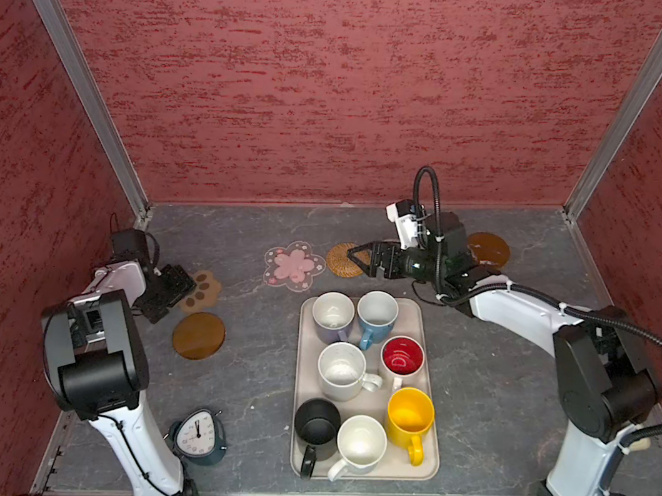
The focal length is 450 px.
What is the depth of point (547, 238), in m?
1.179
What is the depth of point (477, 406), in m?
0.898
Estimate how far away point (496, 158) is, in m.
1.143
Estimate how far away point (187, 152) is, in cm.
113.3
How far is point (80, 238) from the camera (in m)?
0.994
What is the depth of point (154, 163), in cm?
117.5
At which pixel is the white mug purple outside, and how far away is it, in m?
(333, 312), 0.989 m
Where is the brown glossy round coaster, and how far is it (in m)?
(488, 248), 1.136 m
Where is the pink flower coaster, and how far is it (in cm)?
(294, 266), 111.3 cm
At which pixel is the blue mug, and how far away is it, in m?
(378, 311), 0.957 m
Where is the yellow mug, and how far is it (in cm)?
(410, 411), 86.4 cm
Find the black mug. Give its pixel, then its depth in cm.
(318, 419), 86.3 cm
